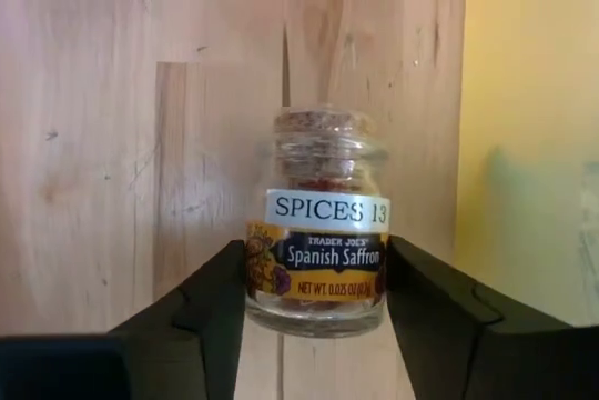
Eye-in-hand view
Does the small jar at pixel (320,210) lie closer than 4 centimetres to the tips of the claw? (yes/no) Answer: Yes
